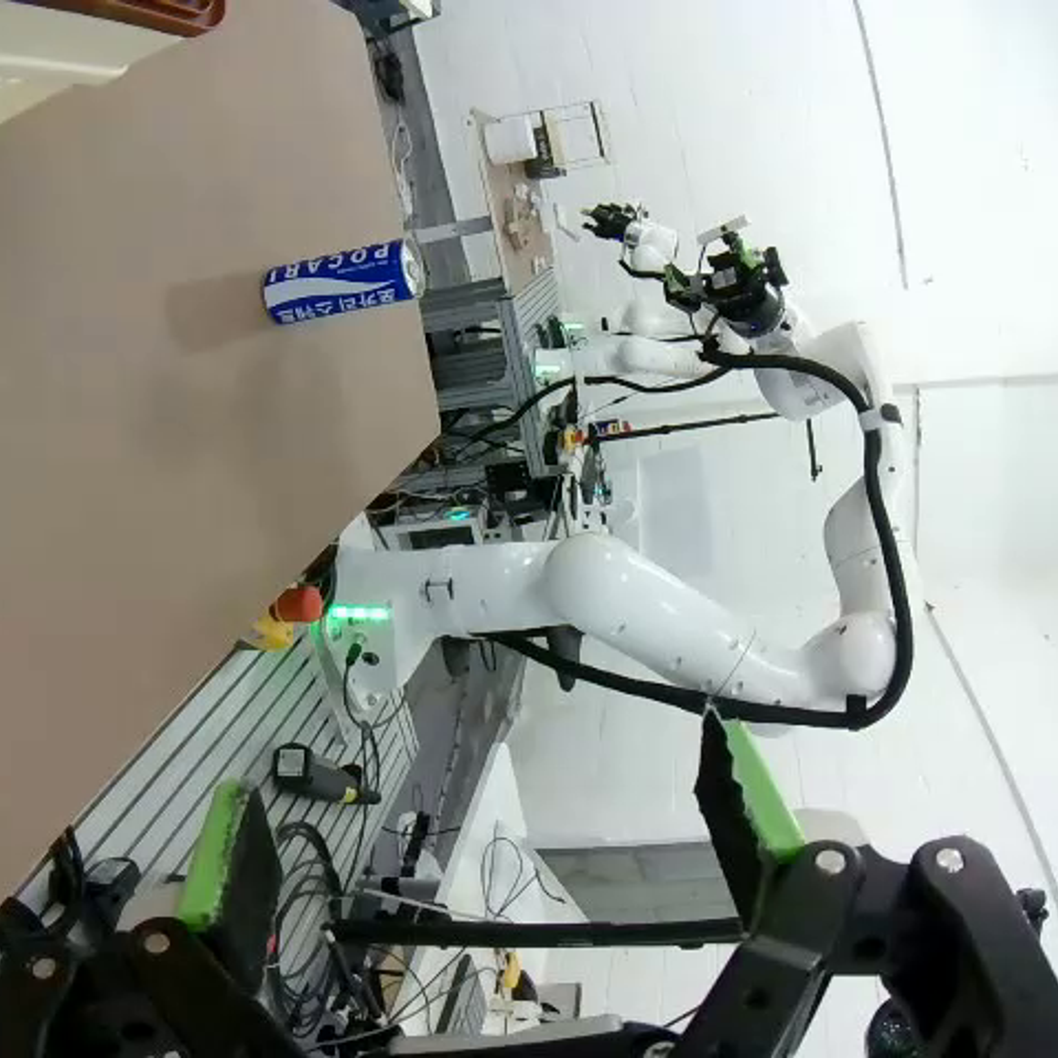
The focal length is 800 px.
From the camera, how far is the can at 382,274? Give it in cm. 63.0 cm
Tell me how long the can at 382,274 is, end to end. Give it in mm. 137 mm
